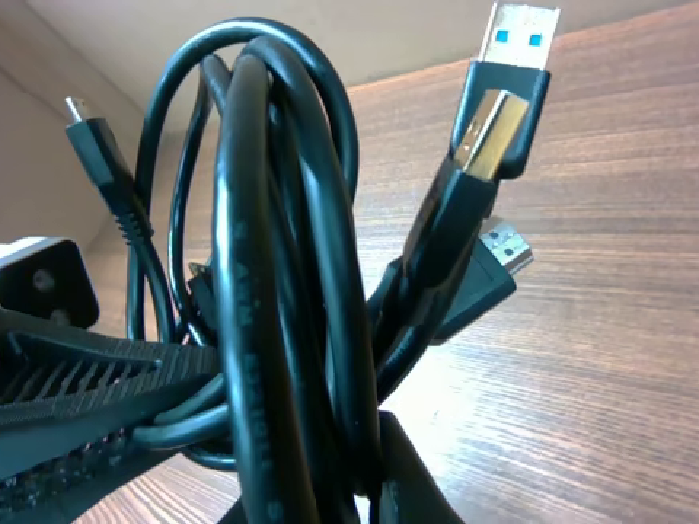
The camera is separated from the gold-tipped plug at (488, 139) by 8 centimeters.
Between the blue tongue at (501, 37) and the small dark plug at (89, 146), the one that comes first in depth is the blue tongue.
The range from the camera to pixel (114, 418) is 11 centimeters.
